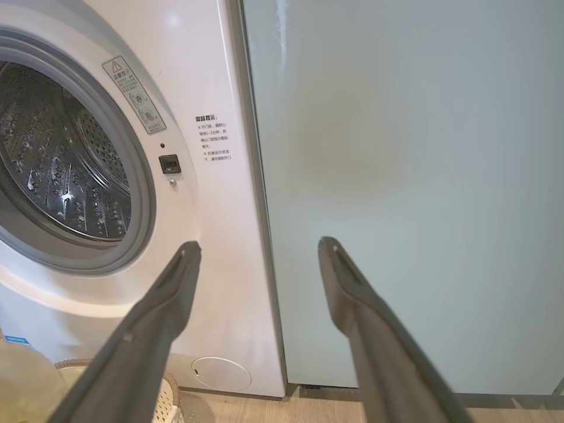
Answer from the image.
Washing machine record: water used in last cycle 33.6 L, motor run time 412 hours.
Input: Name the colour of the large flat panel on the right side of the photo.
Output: Pale blue-green
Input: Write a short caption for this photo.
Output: Gripper facing an open front-loading washer
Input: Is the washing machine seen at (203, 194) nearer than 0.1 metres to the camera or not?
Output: Nope.
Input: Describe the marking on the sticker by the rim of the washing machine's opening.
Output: It has a warning triangle at the top, with small printed text and diagrams below it.
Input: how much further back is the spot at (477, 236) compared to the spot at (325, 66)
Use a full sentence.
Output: Depth-wise, the spot at (477, 236) exceeds the spot at (325, 66) by 0.074 metres.
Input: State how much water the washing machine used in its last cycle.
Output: 33.6 L
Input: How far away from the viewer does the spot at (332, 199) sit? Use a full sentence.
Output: Relative to the camera, the spot at (332, 199) sits at a depth of 0.307 metres.
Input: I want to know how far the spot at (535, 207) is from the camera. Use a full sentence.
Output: Looking through the camera, the spot at (535, 207) is about 0.299 metres away.
